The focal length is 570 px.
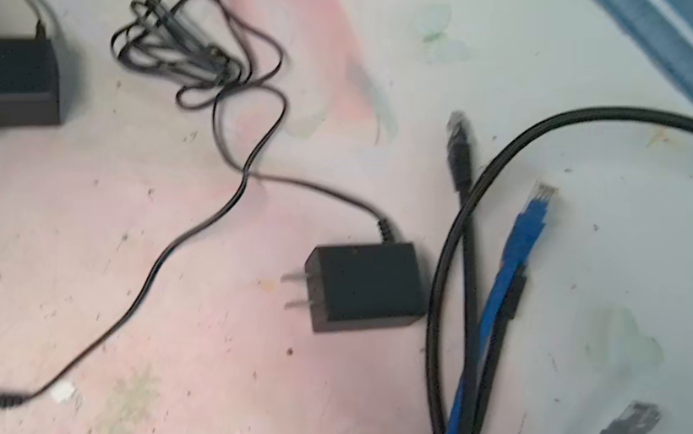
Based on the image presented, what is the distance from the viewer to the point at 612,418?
313 millimetres

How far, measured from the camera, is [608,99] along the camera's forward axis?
15.71 inches

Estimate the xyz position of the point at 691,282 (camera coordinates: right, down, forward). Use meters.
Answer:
(0.188, 0.037, 0.363)

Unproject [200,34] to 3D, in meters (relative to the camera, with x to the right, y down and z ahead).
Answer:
(-0.085, -0.096, 0.326)

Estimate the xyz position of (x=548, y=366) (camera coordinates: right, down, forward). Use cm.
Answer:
(9.9, 7.4, 31.2)

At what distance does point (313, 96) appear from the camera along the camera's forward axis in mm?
333

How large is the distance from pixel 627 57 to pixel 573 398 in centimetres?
22.0

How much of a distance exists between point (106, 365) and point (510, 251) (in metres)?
0.207

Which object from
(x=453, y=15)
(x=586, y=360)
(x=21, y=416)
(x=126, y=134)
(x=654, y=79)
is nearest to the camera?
(x=21, y=416)

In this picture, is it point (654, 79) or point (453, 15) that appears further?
point (654, 79)

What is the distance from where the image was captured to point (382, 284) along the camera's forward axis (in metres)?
0.271

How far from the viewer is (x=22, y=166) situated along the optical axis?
0.264m

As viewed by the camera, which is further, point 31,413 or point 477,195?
point 477,195

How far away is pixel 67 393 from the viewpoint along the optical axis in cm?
23.0

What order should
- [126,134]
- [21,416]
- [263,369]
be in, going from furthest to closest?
[126,134], [263,369], [21,416]

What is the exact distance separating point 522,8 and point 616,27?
0.066 meters

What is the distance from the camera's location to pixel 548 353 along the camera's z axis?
31.6 centimetres

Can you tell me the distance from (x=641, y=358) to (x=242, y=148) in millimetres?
235

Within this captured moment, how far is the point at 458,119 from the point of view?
1.176 feet

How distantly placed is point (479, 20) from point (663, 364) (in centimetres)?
21.5

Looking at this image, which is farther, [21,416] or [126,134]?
[126,134]

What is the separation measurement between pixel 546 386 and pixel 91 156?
25.6cm

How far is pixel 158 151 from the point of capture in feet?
0.951
